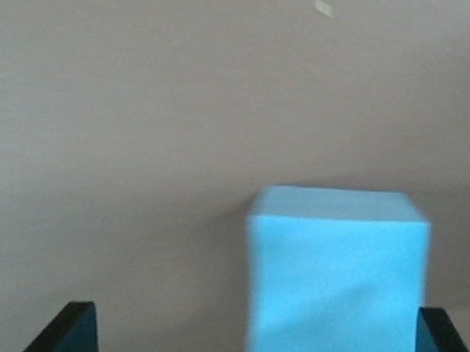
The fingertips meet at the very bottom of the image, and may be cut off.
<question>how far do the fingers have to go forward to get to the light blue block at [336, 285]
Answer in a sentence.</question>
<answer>The remaining forward travel before the fingers are even with the light blue block at [336, 285] is 2.5 cm.</answer>
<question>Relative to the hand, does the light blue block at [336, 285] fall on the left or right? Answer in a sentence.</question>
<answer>Relative to the gripper, the light blue block at [336, 285] is on the right.</answer>
